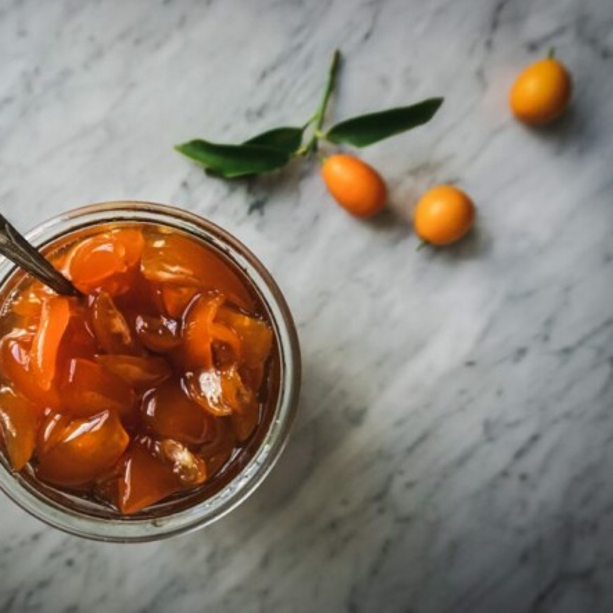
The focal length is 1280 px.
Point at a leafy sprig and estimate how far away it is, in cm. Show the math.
Pixel: (294, 142)
Edges: (186, 156), (441, 103)
Apparent size = √((441 − 186)² + (156 − 103)²) = 260 px
True size ≈ 9.2 cm
Distance = focal length × true size / apparent size = 1280 × 9.2 / 260 = 45.3 cm
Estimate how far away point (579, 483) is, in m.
0.47
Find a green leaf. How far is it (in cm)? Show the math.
Pixel: (383, 124)
Edges: (327, 139), (441, 103)
Apparent size = √((441 − 327)² + (139 − 103)²) = 120 px
True size ≈ 4.2 cm
Distance = focal length × true size / apparent size = 1280 × 4.2 / 120 = 44.8 cm
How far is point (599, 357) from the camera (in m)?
0.47
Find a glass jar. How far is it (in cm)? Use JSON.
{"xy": [165, 512], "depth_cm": 40.9}
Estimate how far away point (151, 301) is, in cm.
39.6
